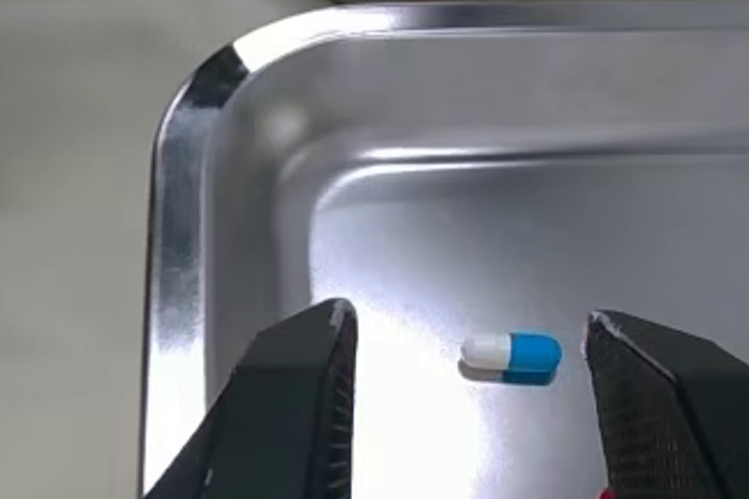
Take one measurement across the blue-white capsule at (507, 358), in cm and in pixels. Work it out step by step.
Physical size ≈ 2.0 cm
Endpoints: (463, 358), (560, 358)
Size in pixels = 560 - 463 = 97 px
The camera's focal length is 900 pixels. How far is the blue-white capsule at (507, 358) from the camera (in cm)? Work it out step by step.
Depth = focal length * physical size / size in pixels = 900 * 2.0 / 97 = 18.6 cm
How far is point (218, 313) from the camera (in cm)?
16.5
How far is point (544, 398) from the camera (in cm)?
18.1
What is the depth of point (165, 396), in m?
0.150
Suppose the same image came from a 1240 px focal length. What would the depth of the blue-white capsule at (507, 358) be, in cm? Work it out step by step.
Depth = focal length * physical size / size in pixels = 1240 * 2.0 / 97 = 25.6 cm
